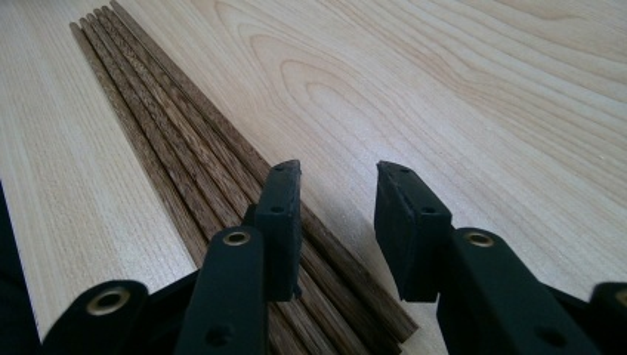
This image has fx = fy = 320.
* **the spot at pixel column 462, row 67 depth (meters):** 0.15
* **distance from camera to the spot at pixel column 176, row 56 (meters):** 0.18
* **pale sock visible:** No.
* **the chopsticks at column 158, row 139 z distance from camera (meters):** 0.14
